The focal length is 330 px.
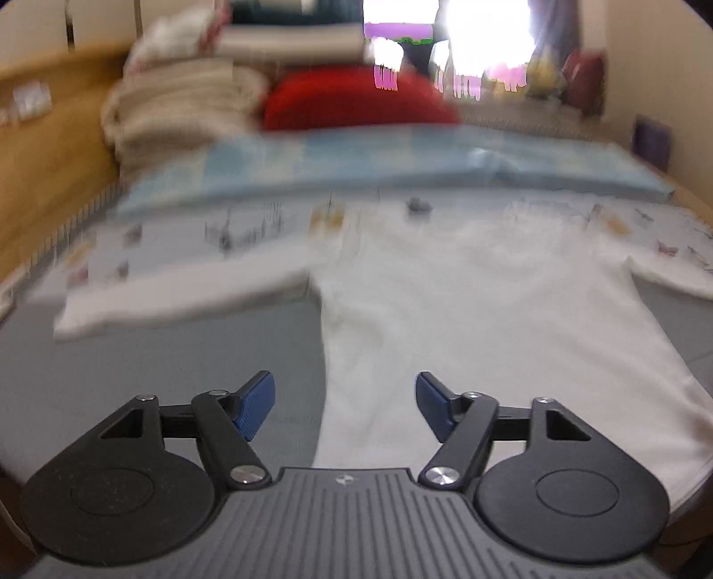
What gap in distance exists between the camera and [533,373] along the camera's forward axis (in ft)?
0.97

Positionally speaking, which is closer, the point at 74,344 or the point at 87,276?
the point at 74,344

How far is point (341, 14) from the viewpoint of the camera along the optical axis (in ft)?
2.65

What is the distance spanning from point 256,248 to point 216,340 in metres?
0.21

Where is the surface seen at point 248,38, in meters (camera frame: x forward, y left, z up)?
(0.781, 0.318, 0.833)

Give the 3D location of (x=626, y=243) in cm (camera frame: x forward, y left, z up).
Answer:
(48.6, -54.9, 11.4)

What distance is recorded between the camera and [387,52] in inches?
33.50

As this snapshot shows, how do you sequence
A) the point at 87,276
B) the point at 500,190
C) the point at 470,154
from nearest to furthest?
1. the point at 87,276
2. the point at 500,190
3. the point at 470,154

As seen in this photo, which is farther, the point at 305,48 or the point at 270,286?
the point at 305,48

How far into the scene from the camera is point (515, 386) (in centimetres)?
28.7

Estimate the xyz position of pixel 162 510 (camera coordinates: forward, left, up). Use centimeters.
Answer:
(4.5, 3.4, -3.8)

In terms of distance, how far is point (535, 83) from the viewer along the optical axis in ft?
3.79

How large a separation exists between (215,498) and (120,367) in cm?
39.1

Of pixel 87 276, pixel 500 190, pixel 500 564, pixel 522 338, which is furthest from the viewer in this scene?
pixel 500 190

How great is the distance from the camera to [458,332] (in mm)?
350

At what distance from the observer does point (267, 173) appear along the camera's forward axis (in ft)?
2.52

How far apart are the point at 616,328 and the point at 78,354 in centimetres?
72.8

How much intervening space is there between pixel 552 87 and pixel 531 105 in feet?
0.70

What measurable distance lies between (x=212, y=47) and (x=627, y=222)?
1257mm

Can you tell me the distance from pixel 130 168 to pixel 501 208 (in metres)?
1.12

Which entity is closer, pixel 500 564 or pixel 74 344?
pixel 500 564

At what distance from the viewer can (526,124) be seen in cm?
123.6

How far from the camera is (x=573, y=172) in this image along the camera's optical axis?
2.499 ft
